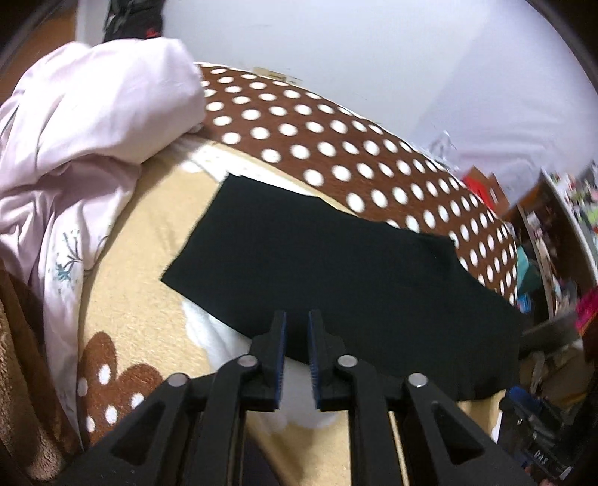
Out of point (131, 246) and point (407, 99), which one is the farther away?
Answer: point (407, 99)
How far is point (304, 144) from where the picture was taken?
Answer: 31.6 cm
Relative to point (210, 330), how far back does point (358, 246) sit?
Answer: 7.5 cm
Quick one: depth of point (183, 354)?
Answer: 18.2 cm
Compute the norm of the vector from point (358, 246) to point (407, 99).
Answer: 91.2 cm
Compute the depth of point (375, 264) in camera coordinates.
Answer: 26.6 cm
